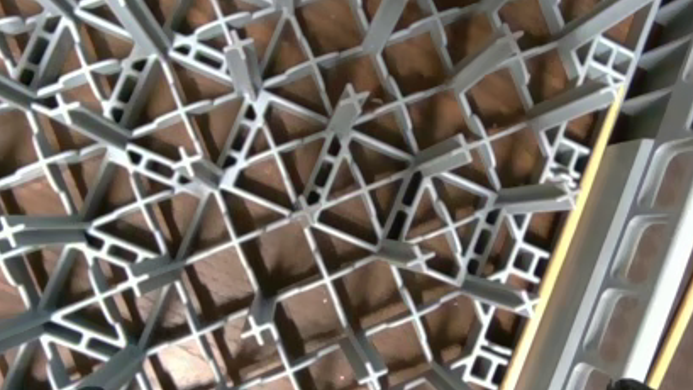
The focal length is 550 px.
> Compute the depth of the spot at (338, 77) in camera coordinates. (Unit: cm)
About 32.1 centimetres from the camera.
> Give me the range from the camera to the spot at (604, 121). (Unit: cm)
33.0 centimetres or so.
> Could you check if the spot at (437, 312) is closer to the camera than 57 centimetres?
Yes.
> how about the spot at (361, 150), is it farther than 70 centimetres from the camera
No.
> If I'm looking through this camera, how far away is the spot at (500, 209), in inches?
12.4 inches, roughly.
